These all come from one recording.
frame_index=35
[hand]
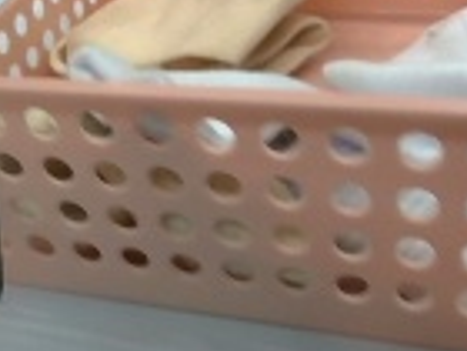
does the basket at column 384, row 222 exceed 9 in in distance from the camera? No
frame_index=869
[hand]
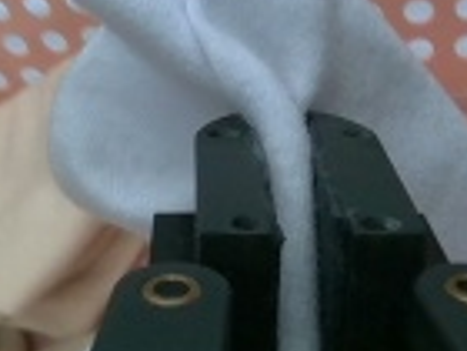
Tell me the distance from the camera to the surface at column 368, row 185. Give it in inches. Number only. 3.4
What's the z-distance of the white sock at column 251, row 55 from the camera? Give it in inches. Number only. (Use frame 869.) 4.2
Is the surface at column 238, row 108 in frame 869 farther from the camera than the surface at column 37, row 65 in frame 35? No
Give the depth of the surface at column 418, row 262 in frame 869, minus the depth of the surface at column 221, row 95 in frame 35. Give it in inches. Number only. -3.1
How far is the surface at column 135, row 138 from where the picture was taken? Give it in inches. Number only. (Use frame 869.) 5.0
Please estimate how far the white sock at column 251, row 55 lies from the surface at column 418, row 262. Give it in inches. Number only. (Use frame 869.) 1.7
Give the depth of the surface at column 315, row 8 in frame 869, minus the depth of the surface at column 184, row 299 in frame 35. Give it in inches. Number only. -3.9
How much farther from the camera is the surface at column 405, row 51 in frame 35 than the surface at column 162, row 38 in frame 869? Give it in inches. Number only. 8.1
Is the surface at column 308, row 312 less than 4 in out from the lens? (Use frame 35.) No
